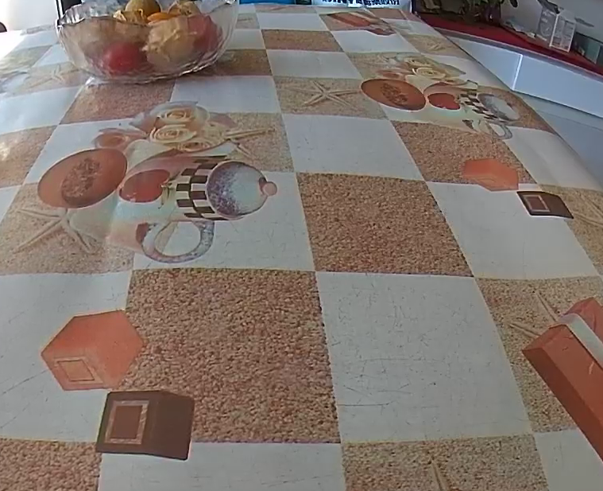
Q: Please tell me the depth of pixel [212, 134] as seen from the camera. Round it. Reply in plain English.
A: Measured from the camera, pixel [212, 134] is 0.24 m away.
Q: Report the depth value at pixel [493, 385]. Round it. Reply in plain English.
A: From the lens, pixel [493, 385] is about 0.14 m away.
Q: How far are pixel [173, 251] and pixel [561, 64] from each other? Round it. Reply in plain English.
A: The distance separating pixel [173, 251] and pixel [561, 64] is roughly 2.18 m.
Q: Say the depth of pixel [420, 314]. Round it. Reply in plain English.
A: The distance between the lens and pixel [420, 314] is 0.16 m.
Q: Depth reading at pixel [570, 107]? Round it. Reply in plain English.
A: The camera sees pixel [570, 107] at a depth of 1.95 m.
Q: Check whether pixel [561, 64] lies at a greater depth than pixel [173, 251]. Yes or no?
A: Yes.
